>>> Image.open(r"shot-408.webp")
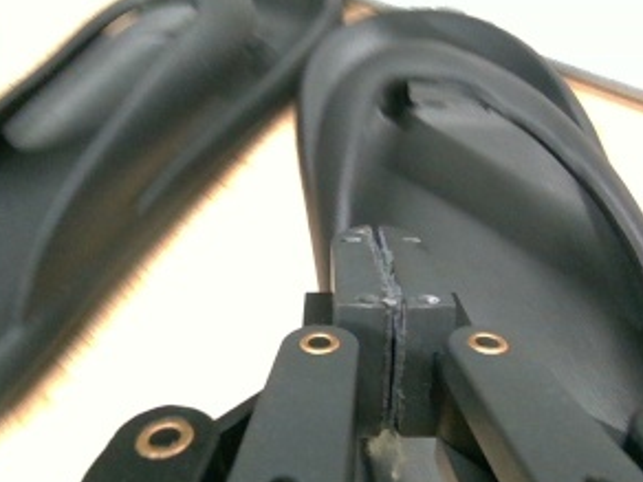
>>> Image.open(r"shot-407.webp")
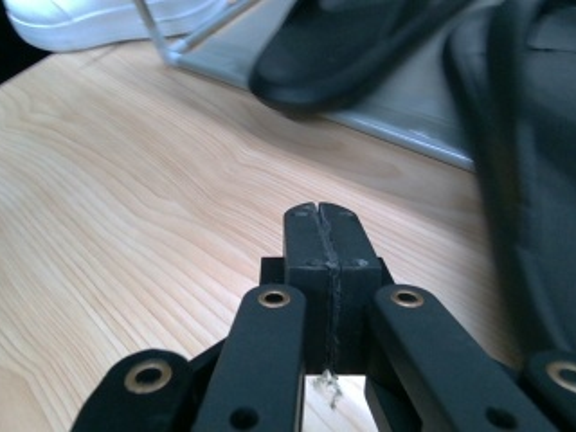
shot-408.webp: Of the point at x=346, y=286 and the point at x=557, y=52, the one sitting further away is the point at x=557, y=52.
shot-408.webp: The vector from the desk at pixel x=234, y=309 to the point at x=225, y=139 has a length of 0.075 m.
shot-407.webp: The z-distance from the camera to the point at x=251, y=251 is 0.215 m.
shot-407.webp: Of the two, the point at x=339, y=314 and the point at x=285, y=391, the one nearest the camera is the point at x=285, y=391.
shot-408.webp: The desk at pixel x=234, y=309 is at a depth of 0.190 m.
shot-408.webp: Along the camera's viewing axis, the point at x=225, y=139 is 0.212 m out.
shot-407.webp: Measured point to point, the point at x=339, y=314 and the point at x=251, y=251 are 0.141 m apart.
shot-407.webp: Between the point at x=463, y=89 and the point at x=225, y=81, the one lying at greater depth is the point at x=225, y=81.
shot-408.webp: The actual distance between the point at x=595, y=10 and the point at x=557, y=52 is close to 0.034 m.
